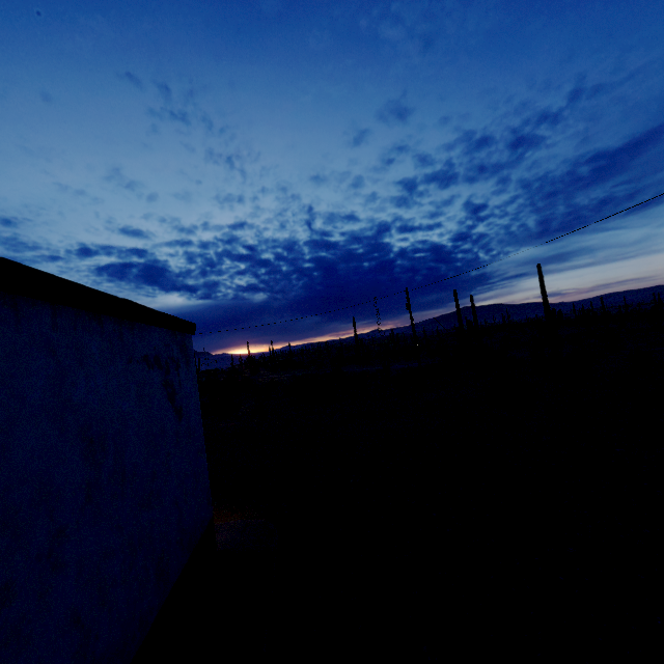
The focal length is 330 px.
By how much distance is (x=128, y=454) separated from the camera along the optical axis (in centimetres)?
429

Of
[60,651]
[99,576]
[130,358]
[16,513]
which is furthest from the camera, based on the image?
[130,358]

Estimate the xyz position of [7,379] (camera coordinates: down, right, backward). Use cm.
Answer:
(38, -263, -270)

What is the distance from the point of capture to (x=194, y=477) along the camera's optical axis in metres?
6.50

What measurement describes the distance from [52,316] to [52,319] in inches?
0.8

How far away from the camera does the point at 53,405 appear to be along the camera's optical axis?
10.3 feet

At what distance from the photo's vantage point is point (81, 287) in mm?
3676

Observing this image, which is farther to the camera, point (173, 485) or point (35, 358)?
point (173, 485)

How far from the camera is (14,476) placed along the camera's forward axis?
2629 mm

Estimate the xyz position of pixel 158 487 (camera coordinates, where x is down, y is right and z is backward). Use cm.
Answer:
(232, -260, -497)

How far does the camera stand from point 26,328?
295cm

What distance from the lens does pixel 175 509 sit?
5.47m

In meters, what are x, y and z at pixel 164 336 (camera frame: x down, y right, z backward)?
(0.08, -3.03, -6.00)

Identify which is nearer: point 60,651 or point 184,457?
point 60,651

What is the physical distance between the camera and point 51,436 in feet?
10.1

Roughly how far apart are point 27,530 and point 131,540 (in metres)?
1.71

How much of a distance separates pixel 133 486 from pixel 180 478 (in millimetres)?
1606

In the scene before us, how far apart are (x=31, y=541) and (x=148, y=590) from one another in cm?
233

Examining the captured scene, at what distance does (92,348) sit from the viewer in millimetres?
3867

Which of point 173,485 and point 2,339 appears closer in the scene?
point 2,339

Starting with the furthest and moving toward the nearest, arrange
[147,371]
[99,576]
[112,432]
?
[147,371]
[112,432]
[99,576]

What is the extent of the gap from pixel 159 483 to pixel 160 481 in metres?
0.05

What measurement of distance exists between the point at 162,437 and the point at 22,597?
2.83 metres
